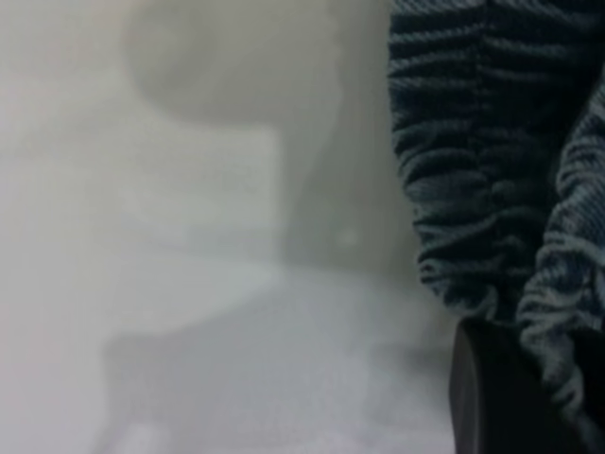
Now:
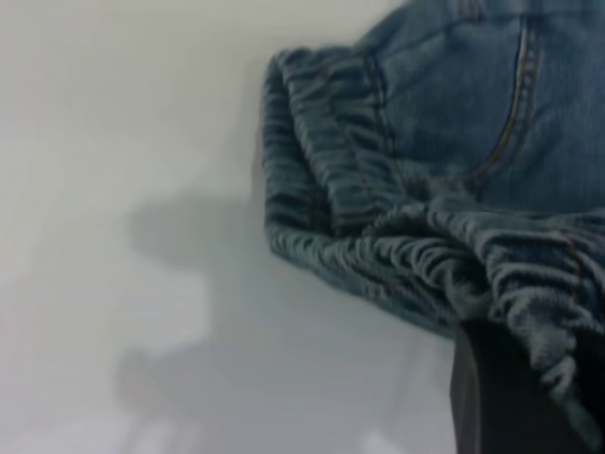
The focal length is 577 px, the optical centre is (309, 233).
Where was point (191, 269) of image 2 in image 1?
out of view
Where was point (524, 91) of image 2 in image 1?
out of view
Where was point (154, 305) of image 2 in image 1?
out of view
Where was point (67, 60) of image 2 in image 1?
out of view
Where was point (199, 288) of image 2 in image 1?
out of view
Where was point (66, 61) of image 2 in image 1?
out of view
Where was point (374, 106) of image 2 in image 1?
out of view
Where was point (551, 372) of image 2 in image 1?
on the gripper
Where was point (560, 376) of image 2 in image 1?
on the gripper
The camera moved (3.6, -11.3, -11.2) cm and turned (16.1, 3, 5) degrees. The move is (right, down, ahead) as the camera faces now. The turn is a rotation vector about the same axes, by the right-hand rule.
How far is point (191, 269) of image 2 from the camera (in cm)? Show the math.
Same point in image 1: out of view, so can't triangulate
Depth ≈ 25.8 cm
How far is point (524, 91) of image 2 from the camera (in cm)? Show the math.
Same point in image 1: out of view, so can't triangulate
Depth ≈ 30.1 cm
